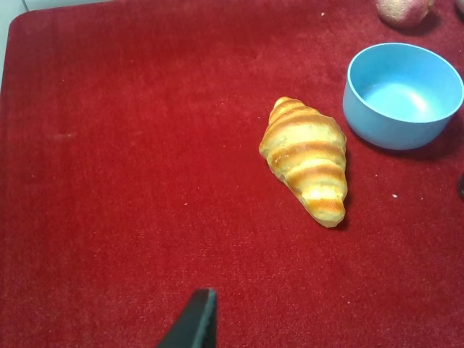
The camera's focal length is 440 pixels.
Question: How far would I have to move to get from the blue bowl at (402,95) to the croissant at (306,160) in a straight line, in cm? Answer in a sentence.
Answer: The 3D distance between the blue bowl at (402,95) and the croissant at (306,160) comes to 16 centimeters.

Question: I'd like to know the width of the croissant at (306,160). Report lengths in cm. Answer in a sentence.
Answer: Side to side, the width of the croissant at (306,160) is about 7 centimeters.

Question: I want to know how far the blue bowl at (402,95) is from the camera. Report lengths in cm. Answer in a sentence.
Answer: The depth at the blue bowl at (402,95) is 46 centimeters.

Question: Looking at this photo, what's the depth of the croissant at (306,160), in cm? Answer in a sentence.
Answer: Looking through the camera, the croissant at (306,160) is about 38 centimeters away.

